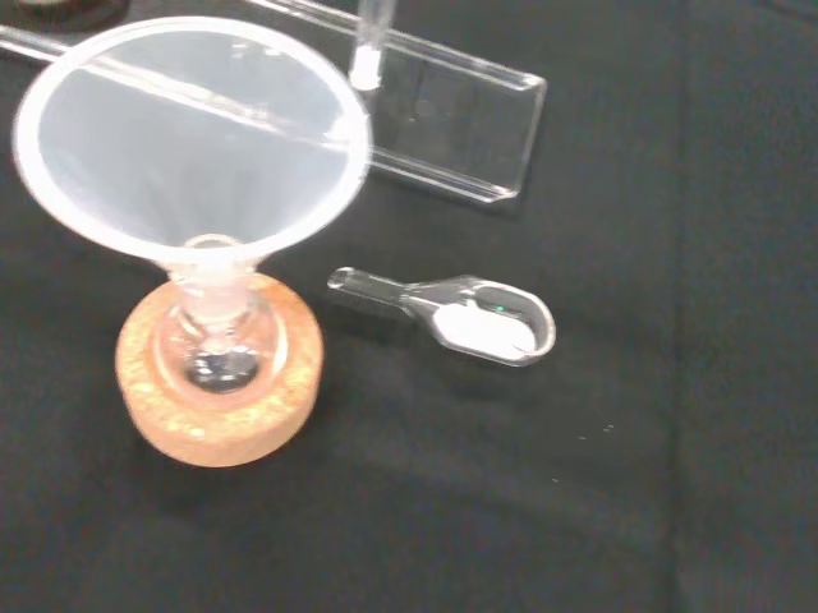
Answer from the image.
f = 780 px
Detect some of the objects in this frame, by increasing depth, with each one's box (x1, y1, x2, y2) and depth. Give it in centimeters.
white powder: [433, 304, 536, 361]; 35.9 cm
glass weighing scoop: [327, 267, 556, 367]; 36.2 cm
white powder: [349, 46, 382, 92]; 43.0 cm
clear acrylic stand: [128, 0, 546, 208]; 43.8 cm

